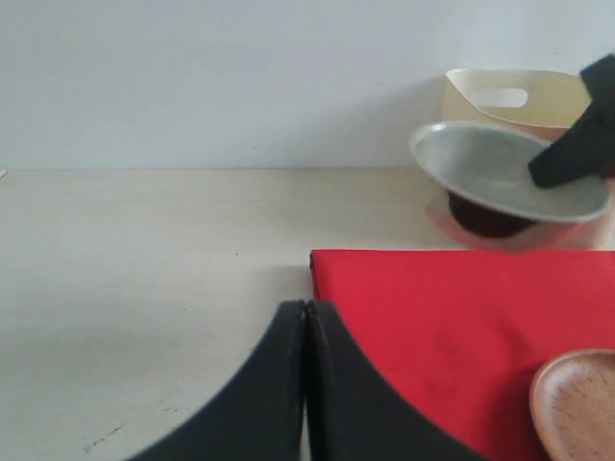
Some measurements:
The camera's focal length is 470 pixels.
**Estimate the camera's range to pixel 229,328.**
39 cm

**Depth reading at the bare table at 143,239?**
51 cm

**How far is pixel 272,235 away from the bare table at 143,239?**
14 cm

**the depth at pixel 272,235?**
52 cm

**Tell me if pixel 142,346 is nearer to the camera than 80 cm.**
Yes

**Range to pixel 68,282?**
45 cm

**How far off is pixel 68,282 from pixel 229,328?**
17 cm

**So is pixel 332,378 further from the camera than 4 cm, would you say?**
Yes

